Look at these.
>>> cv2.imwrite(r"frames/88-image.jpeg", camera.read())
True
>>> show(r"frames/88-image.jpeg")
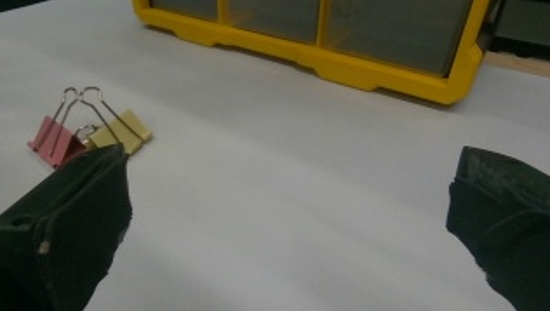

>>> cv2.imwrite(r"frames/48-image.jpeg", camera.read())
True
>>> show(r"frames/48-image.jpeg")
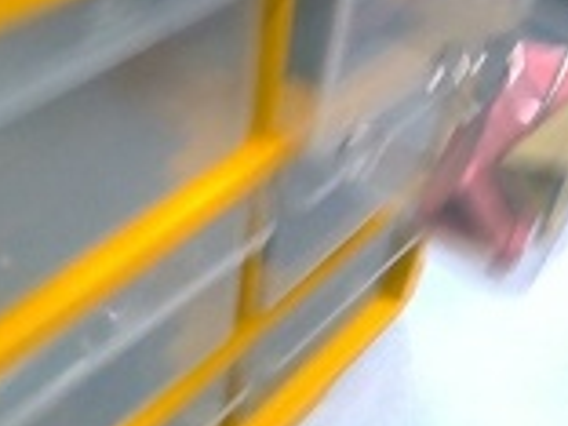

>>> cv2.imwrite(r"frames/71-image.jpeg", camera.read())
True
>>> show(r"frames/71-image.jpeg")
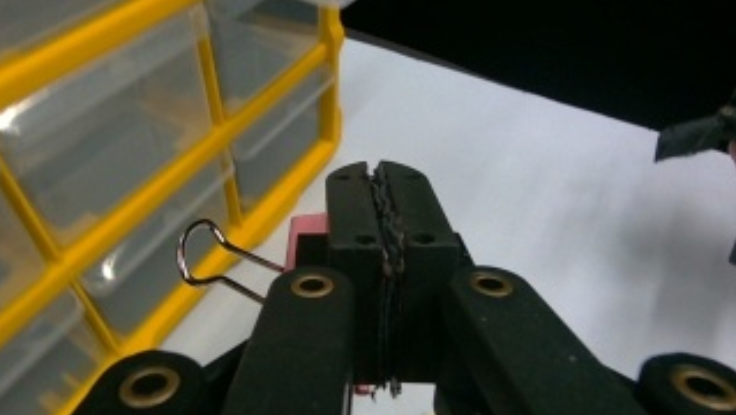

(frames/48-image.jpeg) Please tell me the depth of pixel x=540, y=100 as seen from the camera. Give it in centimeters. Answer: 17.0 cm.
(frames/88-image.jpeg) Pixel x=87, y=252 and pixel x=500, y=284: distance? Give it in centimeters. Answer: 8.5 cm.
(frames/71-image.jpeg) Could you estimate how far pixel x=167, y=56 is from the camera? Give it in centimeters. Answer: 22.6 cm.
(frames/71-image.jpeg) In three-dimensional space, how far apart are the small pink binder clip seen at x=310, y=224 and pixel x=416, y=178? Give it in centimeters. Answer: 2.7 cm.
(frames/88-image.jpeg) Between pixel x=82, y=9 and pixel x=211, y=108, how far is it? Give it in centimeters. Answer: 34.4 cm.
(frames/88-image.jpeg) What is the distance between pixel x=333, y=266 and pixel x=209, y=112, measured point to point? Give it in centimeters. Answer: 17.0 cm.
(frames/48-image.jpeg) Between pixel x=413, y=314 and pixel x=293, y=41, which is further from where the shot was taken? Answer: Pixel x=413, y=314.
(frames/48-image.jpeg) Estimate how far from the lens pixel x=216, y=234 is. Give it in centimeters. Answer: 23.4 cm.
